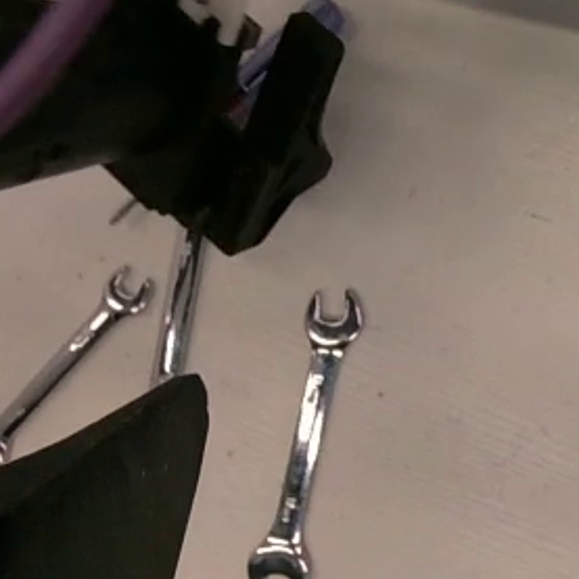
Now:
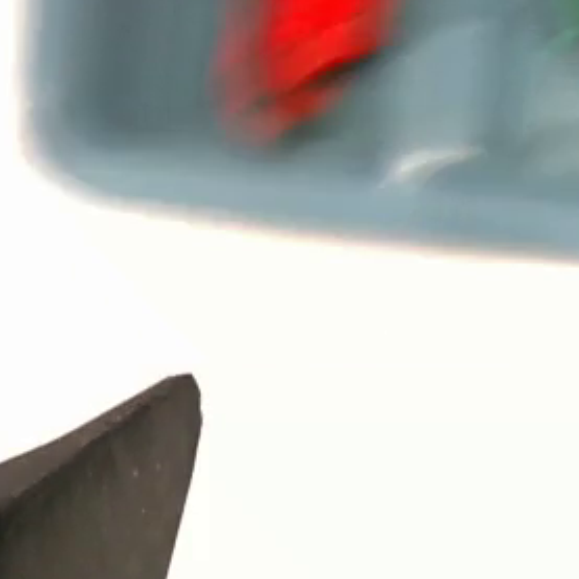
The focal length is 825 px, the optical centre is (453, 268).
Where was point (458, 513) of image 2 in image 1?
[569, 291]
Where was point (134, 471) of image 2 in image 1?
on the gripper
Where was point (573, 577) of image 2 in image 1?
out of view
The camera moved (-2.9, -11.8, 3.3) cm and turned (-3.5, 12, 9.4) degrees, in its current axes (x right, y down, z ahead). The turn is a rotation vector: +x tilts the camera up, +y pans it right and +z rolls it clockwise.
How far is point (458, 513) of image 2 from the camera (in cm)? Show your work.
In image 1: (569, 291)
Lens distortion: small
Corrected for the turn = (569, 291) rotated by (3.5, -12, -9.4) degrees = (394, 236)
Parallax in y = 236 - 513 = -277 px
Pixels from centre = 236 - 268 = -32 px
Depth = (focal length · move down - pixels from centre · move ahead) / parallax = (825 · (-11.8) - (-32) · 3.3) / (-277) = (-9735 - (-105.6)) / (-277) = -9629.4 / (-277) = 34.8 cm
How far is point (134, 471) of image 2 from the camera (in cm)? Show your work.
In image 1: it moves with the camera, so can't triangulate
Depth ≈ 11.9 cm
